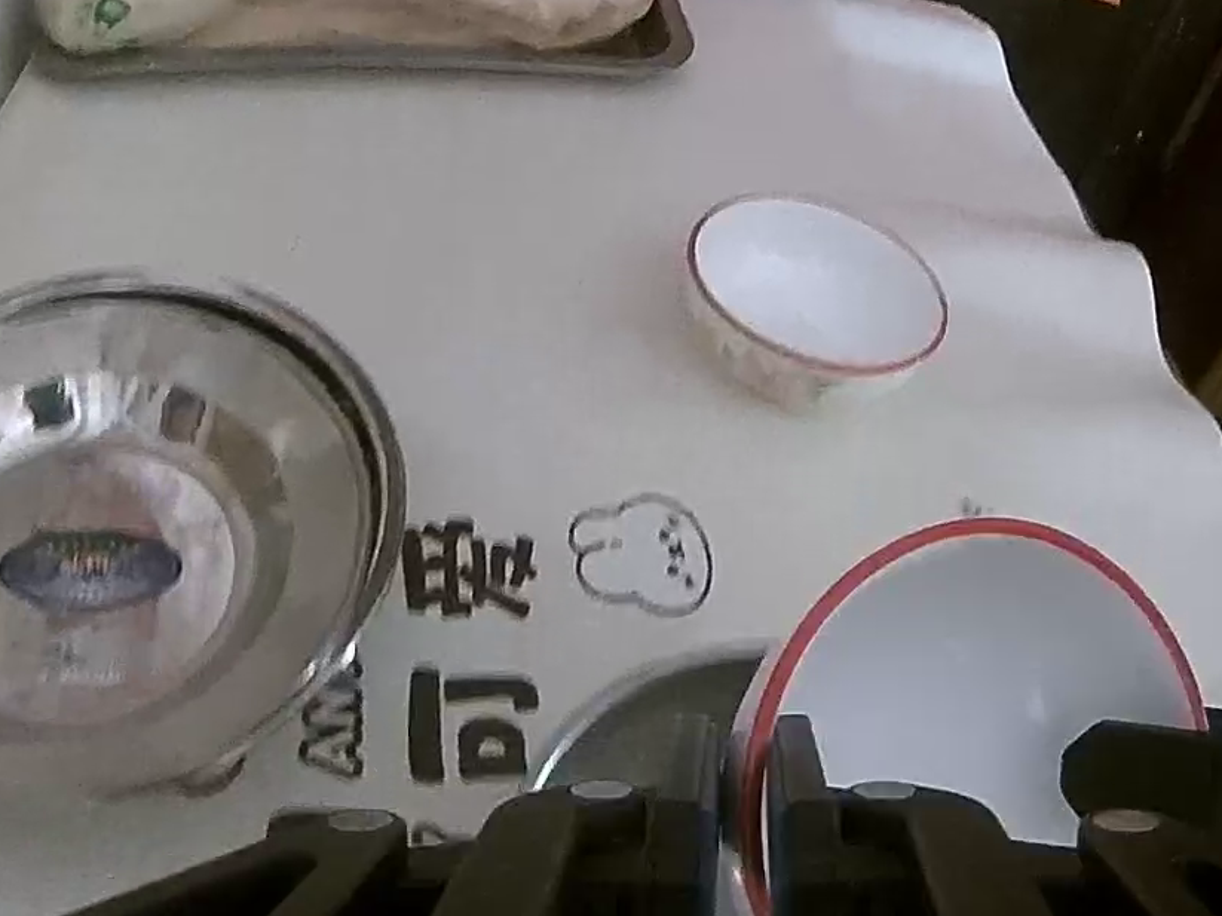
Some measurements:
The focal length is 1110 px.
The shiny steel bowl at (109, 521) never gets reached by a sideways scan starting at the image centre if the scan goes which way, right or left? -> right
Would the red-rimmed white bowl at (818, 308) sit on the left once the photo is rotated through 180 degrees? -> yes
